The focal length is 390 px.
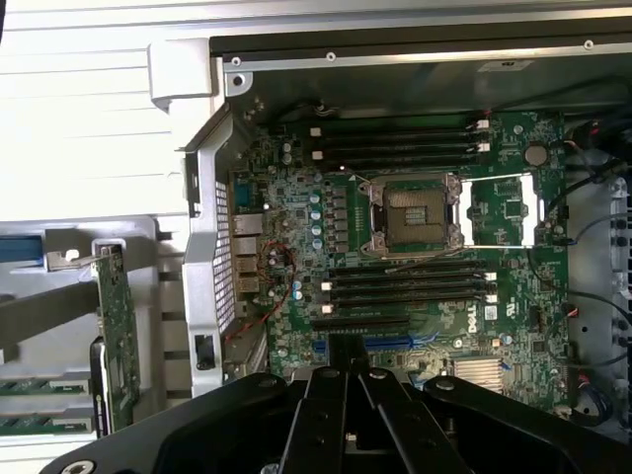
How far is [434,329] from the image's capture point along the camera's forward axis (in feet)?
1.188

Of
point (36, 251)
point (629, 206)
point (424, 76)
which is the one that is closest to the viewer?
point (424, 76)

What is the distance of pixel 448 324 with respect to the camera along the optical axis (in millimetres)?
362

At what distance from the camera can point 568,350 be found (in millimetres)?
366

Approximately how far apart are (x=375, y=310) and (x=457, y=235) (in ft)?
0.332

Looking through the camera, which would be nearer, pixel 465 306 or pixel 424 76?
pixel 424 76

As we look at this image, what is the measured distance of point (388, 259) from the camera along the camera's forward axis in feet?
1.169

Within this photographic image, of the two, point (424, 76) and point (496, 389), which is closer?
point (424, 76)

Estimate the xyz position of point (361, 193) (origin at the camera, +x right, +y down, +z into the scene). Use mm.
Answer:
(42, -44, 355)

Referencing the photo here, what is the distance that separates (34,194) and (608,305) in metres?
0.571

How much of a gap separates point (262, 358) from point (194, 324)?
13.2cm

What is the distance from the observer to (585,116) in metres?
0.354

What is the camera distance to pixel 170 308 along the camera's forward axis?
382 millimetres

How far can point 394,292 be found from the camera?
1.176 ft

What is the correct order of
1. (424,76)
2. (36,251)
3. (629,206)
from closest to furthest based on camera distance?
1. (424,76)
2. (36,251)
3. (629,206)

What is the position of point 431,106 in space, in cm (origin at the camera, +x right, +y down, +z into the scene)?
(9.9, -11.6, 33.0)

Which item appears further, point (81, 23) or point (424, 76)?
point (81, 23)

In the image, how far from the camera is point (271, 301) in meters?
0.361

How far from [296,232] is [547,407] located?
0.955ft

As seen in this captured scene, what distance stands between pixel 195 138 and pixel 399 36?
121 millimetres

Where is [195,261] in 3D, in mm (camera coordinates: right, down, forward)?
(-64, 11, 208)

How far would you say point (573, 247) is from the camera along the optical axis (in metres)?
0.370

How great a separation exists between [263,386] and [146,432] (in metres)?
0.030
